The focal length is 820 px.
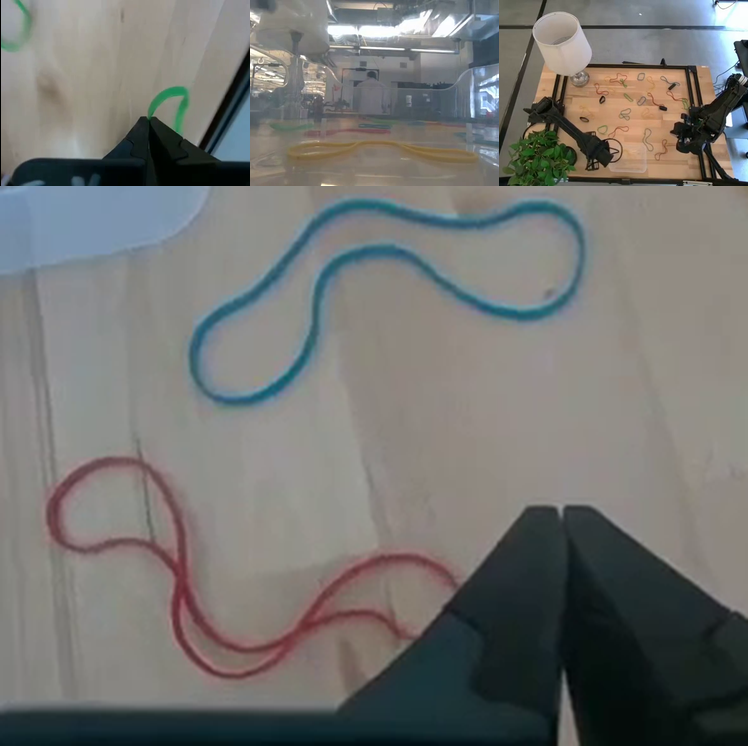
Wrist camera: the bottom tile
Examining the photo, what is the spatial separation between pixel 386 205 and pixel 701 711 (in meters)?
0.236

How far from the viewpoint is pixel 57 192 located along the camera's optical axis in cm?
23.4

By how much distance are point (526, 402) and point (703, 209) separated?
0.089 m

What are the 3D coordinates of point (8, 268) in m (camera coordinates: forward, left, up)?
(0.279, 0.117, 0.064)

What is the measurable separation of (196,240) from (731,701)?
0.249m

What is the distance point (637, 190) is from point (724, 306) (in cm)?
4.9

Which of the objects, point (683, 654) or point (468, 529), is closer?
point (683, 654)

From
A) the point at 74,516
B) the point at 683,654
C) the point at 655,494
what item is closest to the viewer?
the point at 683,654

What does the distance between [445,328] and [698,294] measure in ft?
0.270

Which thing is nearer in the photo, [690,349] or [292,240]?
[690,349]

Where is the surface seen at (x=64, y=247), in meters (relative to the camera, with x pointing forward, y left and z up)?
(0.270, 0.096, 0.069)

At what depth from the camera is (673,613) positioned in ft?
0.244

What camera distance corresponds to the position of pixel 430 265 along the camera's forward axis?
0.865 ft

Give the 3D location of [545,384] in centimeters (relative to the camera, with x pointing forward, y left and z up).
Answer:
(25.3, -5.4, 2.5)

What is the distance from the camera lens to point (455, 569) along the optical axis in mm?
245

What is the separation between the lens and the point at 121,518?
0.854 ft

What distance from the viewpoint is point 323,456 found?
0.257 m

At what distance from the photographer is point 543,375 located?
25.3cm

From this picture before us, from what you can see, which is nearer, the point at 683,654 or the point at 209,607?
the point at 683,654

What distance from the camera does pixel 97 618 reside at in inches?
10.04

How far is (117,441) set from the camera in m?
0.265

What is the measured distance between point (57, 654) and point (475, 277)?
169mm

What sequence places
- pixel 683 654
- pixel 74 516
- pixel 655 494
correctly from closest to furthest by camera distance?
pixel 683 654
pixel 655 494
pixel 74 516
